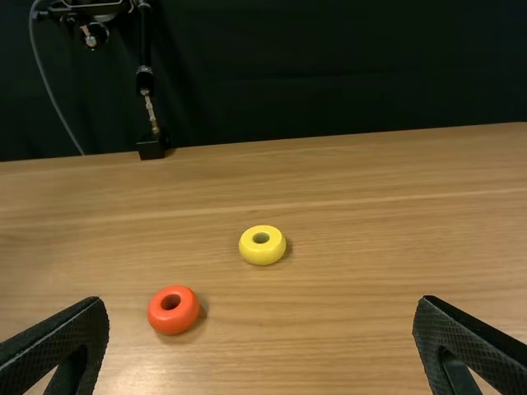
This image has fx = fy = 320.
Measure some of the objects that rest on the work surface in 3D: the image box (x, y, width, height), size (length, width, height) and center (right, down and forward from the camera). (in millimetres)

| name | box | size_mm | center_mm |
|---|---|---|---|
| red ring | [148, 286, 52, 49] | [41, 37, 21] | [-75, 100, 271] |
| yellow ring | [239, 225, 48, 41] | [46, 38, 21] | [0, 54, 333] |

